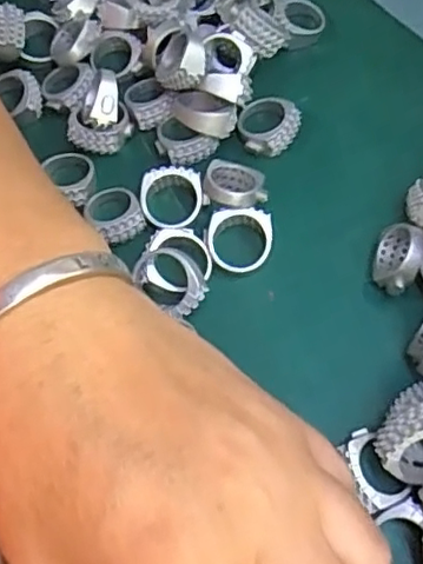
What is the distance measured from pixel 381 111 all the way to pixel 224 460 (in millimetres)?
164

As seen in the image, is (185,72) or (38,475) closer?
(38,475)

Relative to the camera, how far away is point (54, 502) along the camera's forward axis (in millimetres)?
164

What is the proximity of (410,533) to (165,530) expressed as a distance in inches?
3.73

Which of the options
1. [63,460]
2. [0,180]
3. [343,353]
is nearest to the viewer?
[63,460]

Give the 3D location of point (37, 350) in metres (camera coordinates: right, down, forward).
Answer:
(-0.043, 0.017, 0.175)

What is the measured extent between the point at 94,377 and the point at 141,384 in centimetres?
1.2

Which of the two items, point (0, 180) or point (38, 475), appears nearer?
point (38, 475)

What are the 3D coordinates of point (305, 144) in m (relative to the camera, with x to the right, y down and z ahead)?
(0.037, -0.054, 0.269)

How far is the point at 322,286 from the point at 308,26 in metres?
0.115

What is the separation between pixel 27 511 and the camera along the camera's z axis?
0.556 ft

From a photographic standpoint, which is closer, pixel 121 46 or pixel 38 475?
pixel 38 475

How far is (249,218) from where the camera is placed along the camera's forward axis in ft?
0.819

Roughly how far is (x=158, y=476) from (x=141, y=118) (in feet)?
0.512

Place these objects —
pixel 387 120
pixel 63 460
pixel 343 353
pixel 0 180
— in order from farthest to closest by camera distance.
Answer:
pixel 387 120, pixel 343 353, pixel 0 180, pixel 63 460

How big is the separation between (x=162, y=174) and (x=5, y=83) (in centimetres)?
8.6

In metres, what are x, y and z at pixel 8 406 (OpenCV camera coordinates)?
(-0.049, 0.030, 0.170)

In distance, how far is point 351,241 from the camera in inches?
9.95

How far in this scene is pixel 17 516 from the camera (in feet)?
0.562

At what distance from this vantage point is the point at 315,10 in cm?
28.2

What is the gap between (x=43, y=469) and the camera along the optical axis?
16.5cm

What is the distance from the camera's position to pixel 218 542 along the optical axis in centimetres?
15.7

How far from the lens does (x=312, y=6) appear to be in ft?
0.927
